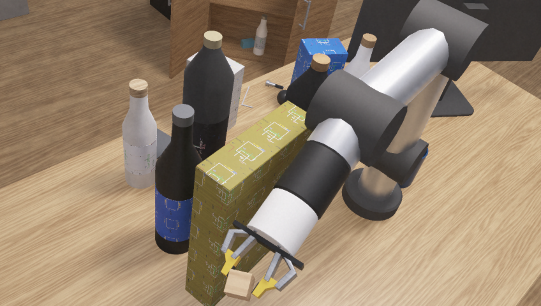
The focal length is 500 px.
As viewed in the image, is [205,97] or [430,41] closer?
[430,41]

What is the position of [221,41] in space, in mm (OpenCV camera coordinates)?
(-81, -183, 819)

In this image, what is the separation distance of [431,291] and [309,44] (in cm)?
57.9

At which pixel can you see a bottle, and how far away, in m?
(209, 95), 0.851 m

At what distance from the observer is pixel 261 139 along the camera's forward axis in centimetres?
67.4

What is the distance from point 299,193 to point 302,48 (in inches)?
24.71

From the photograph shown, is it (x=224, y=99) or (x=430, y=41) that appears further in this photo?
(x=224, y=99)

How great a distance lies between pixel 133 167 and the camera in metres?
0.925

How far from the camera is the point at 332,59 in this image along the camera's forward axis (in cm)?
112.8

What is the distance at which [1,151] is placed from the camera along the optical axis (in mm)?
2010

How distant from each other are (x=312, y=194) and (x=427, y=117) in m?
0.347

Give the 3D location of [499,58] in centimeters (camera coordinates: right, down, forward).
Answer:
(59.4, -24.5, 130.0)

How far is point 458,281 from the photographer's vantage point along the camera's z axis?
93.7 centimetres

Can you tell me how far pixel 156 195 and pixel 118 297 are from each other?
178 mm

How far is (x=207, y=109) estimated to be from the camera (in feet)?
2.864

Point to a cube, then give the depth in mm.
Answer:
[239, 285], 563 mm

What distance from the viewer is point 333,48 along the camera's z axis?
1133mm

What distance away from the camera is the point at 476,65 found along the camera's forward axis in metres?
1.499

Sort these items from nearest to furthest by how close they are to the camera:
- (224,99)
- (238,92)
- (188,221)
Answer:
(188,221) → (224,99) → (238,92)
